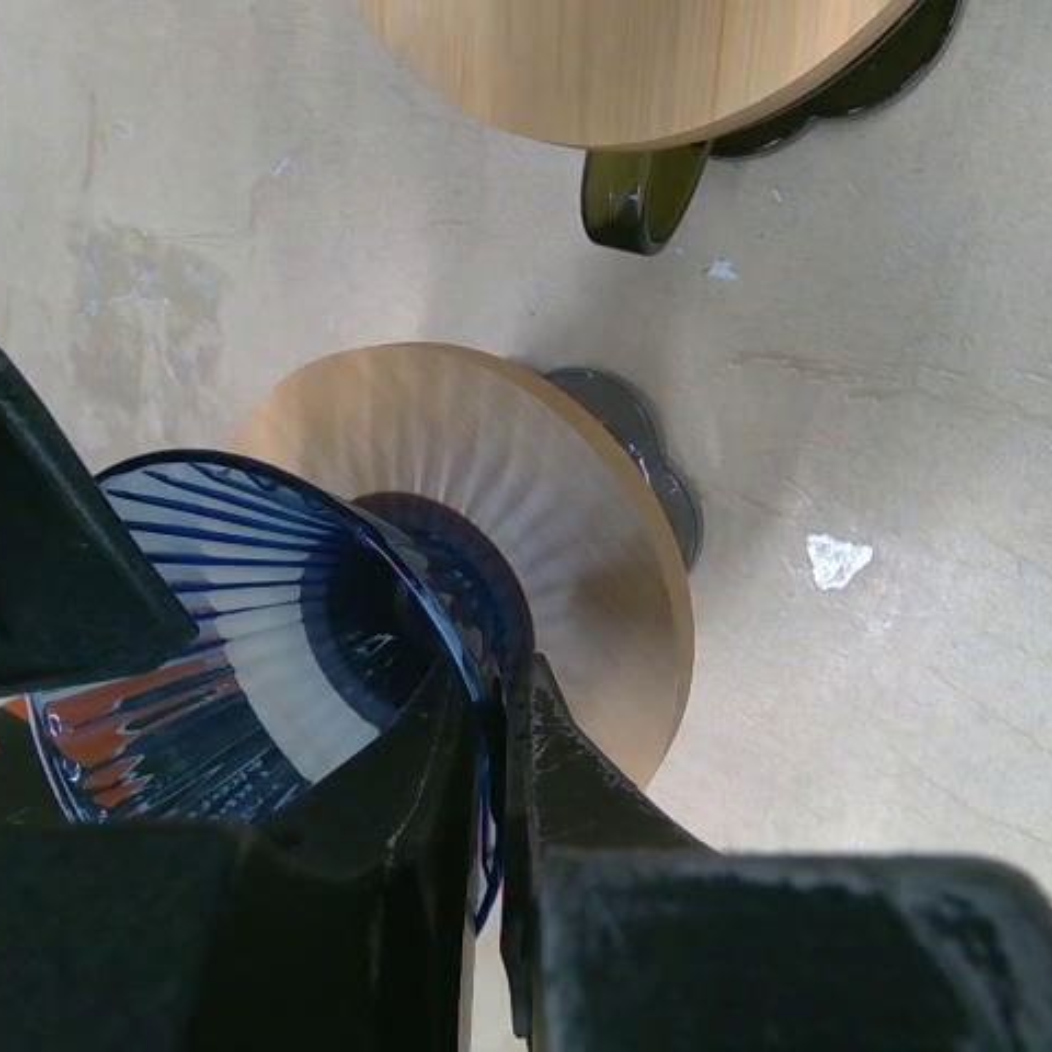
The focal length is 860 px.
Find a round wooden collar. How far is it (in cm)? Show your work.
Pixel: (461, 428)
Edges: (324, 360), (691, 663)
Size in pixels = √((691 - 324)² + (663 - 360)²) = 476 px
Actual size ≈ 9.9 cm
Depth = focal length · actual size / size in pixels = 860 · 9.9 / 476 = 17.9 cm
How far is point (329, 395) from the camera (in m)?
0.18
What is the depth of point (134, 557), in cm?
13.3
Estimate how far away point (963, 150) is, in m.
0.20
